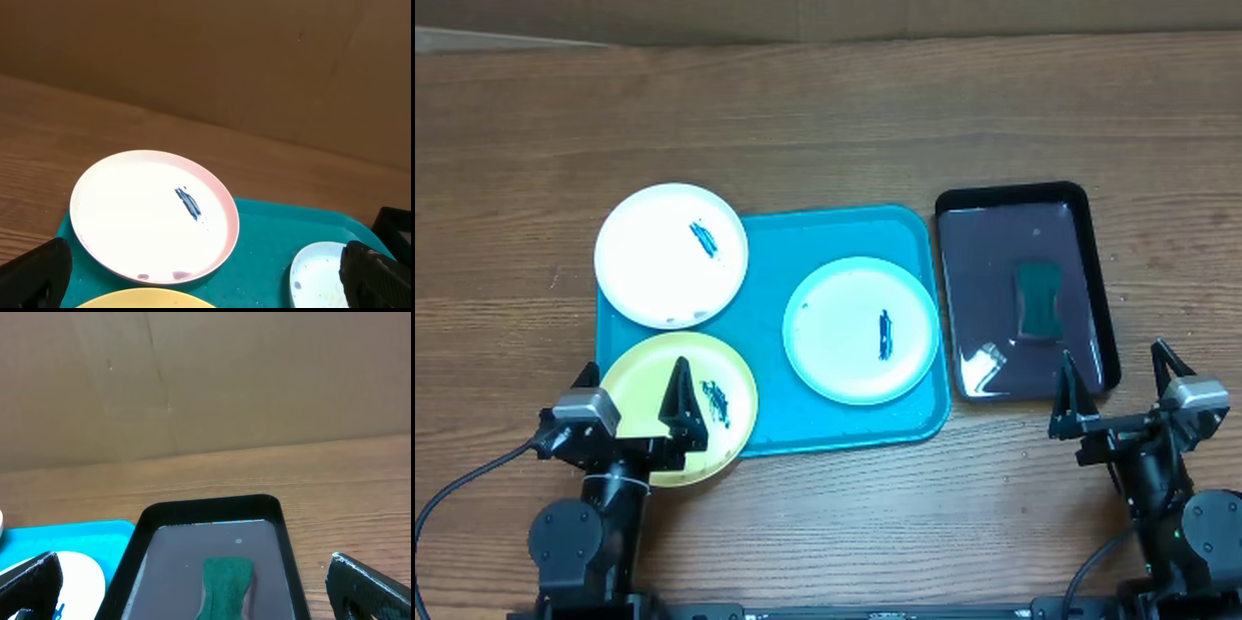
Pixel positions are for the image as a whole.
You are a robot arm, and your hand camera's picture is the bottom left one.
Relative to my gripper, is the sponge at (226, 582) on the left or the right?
right

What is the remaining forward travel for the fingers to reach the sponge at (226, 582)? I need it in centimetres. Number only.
13.1

